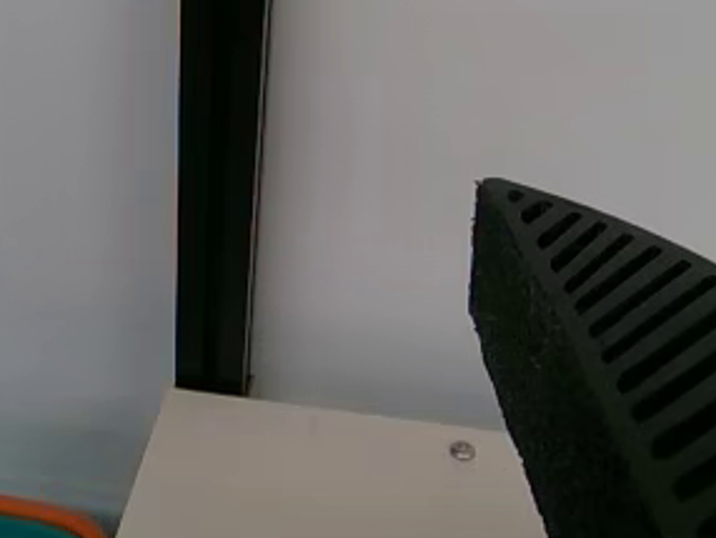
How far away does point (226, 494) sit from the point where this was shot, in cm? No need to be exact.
The depth is 51 centimetres.

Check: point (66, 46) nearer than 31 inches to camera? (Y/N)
Y

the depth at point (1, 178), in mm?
The depth is 544 millimetres.

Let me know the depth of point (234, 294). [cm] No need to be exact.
Looks like 54 centimetres.

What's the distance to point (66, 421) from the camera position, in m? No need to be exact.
It's 0.65 metres away.

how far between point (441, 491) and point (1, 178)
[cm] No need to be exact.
Looks like 30 centimetres.

